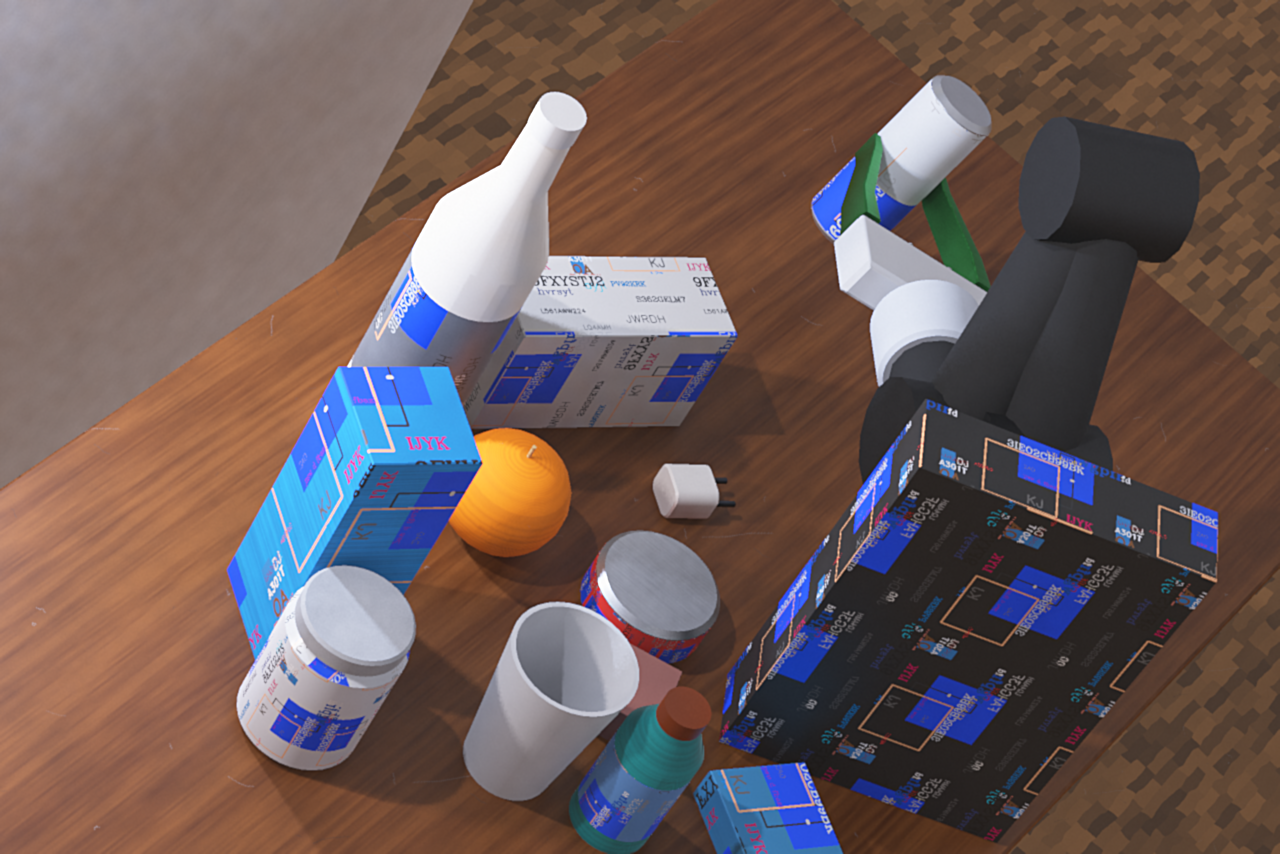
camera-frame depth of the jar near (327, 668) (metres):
2.33
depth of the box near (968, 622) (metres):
2.44
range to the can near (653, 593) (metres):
2.56
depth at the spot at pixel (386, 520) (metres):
2.35
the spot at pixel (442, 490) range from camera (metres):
2.35
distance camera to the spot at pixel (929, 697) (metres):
2.50
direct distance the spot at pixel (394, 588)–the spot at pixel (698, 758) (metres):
0.21
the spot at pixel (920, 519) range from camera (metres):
2.38
